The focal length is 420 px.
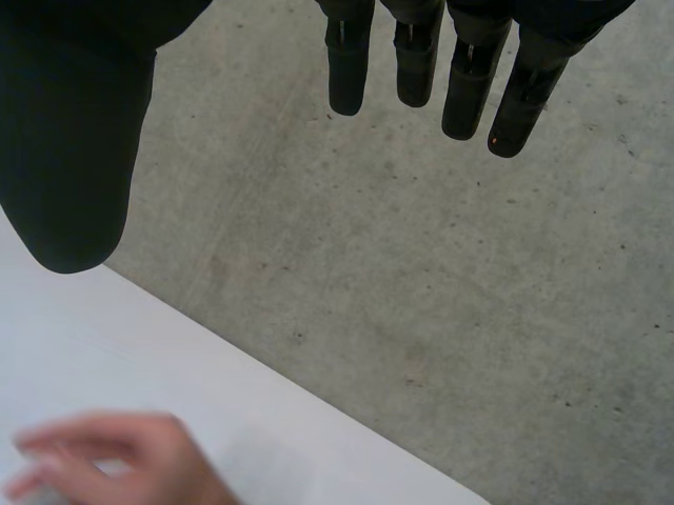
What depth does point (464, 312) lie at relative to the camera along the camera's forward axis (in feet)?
2.215

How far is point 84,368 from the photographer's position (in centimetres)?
51.7

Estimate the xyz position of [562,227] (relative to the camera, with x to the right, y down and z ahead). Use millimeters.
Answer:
(358, -33, 642)

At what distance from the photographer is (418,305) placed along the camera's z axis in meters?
0.686

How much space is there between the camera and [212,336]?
2.386 feet

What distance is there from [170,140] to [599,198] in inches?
28.10

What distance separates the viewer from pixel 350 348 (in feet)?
2.326

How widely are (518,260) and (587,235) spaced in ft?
0.355

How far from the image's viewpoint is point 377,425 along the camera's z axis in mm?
711

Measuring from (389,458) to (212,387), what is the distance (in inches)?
11.87

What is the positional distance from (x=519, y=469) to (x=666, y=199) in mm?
485

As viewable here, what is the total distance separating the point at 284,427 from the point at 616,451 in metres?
0.528

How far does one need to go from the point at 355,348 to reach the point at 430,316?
0.138m

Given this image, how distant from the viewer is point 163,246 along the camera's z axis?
747 mm

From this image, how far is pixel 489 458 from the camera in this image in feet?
2.255

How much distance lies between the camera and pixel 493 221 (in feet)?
2.159

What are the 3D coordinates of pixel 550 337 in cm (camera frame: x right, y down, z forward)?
(34.6, 14.1, 65.8)

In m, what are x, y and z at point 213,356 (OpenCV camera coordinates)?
(-0.196, 0.175, 0.677)
